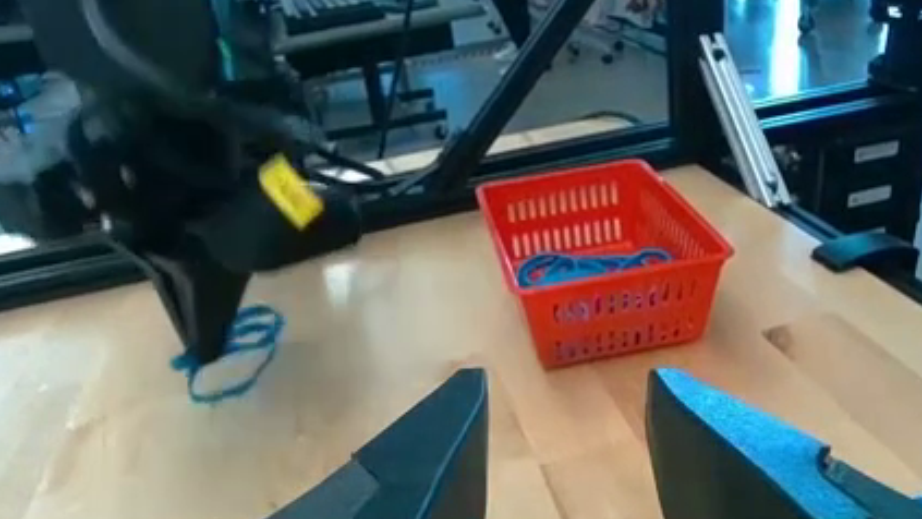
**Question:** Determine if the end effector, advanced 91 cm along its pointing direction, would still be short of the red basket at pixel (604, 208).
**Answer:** No.

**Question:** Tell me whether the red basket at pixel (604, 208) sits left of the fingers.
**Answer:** No.

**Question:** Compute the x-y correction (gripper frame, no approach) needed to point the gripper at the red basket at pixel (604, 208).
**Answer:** Right 5.4 cm, down 5.6 cm.

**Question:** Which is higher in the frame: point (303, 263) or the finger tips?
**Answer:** Point (303, 263).

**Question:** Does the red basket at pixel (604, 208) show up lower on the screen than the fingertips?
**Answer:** No.

